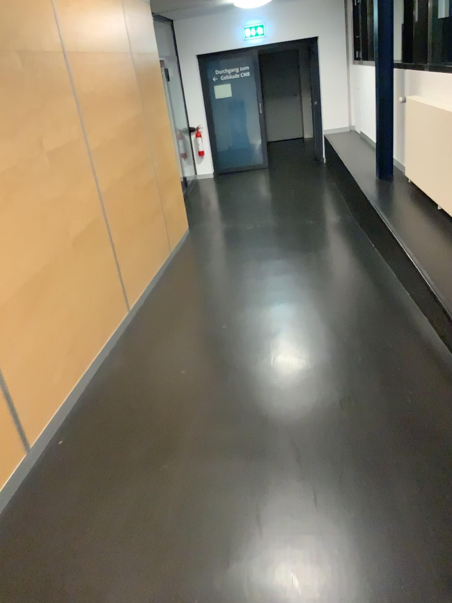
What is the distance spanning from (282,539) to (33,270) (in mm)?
1624

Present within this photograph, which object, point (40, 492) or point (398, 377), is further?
point (398, 377)

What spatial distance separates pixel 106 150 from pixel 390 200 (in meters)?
2.66

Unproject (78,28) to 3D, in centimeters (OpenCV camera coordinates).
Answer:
(-95, -172, 323)

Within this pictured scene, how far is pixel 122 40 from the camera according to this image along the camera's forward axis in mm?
4234

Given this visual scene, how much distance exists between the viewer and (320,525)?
1724 mm

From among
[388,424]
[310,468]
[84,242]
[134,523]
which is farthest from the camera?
[84,242]

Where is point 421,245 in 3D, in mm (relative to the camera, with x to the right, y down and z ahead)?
(1405, -357, 3582)

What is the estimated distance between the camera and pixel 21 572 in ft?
5.55

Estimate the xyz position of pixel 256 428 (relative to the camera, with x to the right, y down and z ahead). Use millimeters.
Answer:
(146, 617, 2312)

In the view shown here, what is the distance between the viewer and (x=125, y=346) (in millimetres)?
3344

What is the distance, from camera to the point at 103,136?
354 cm

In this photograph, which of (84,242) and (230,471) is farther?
(84,242)

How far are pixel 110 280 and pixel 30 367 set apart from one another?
4.13 feet

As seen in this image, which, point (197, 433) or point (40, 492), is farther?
point (197, 433)

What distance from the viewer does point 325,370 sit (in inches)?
107

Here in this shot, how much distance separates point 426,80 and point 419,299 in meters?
2.28

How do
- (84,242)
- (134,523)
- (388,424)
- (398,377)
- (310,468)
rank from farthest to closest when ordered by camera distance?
(84,242), (398,377), (388,424), (310,468), (134,523)

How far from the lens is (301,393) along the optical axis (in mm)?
2535

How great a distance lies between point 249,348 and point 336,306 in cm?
81

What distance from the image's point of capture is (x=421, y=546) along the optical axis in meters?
1.60

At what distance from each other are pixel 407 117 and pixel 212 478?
383cm

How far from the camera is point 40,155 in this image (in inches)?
102
